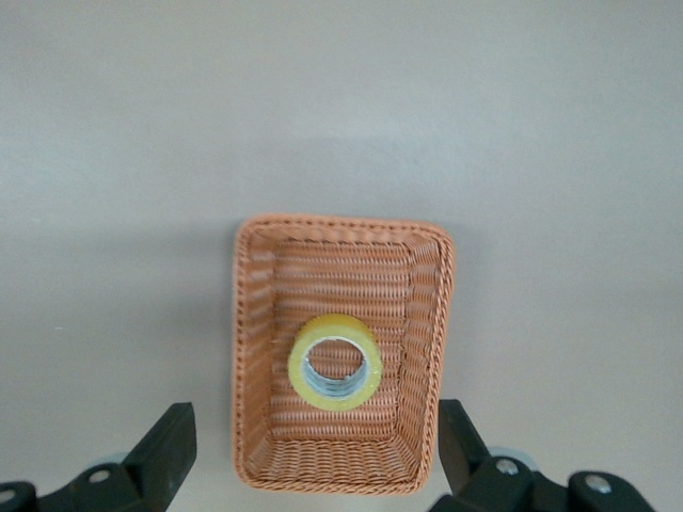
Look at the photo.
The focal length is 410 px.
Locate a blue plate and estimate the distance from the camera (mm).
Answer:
I don't see a blue plate.
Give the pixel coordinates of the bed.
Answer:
I don't see a bed.
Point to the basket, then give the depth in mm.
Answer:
<342, 226>, 463mm
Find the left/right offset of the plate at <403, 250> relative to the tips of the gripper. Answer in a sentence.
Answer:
I don't see any plate in this image.
